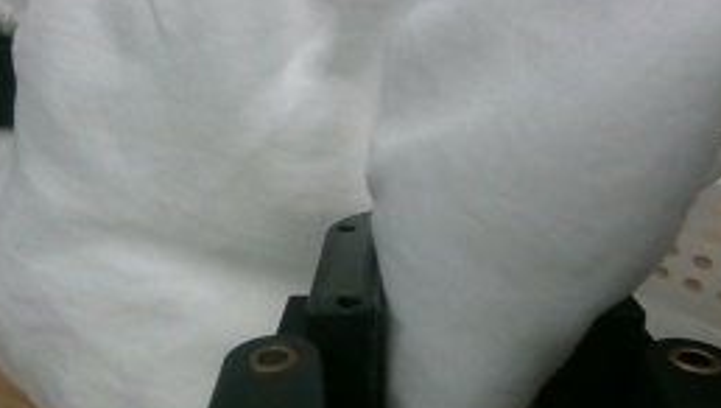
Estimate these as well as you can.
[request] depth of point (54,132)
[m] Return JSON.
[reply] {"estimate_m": 0.145}
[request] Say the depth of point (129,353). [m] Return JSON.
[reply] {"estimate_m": 0.123}
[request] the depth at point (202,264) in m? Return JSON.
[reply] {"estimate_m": 0.128}
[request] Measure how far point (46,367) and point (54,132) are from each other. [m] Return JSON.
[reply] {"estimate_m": 0.054}
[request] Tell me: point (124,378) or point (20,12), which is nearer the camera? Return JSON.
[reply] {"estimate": "point (124,378)"}
